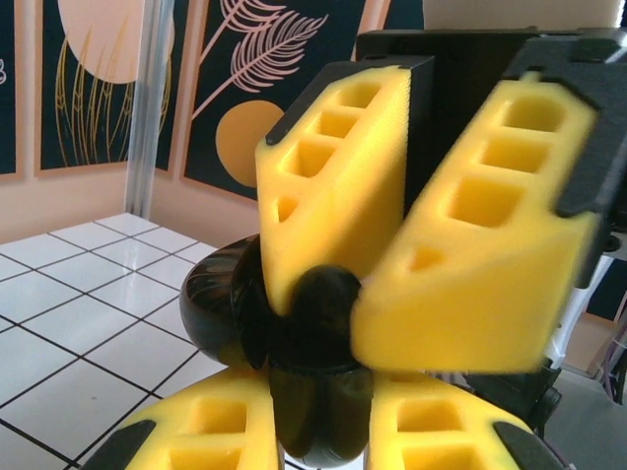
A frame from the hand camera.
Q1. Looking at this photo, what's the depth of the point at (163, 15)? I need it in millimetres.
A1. About 781 mm.

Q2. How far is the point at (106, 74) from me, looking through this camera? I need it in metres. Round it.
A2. 0.74 m.

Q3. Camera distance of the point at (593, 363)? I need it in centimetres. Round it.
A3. 70 cm from the camera.

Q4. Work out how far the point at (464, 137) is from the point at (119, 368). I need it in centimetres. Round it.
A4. My estimate is 49 cm.

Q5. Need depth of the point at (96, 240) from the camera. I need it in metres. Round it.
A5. Estimated at 0.72 m.

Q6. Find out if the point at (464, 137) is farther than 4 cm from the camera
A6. Yes

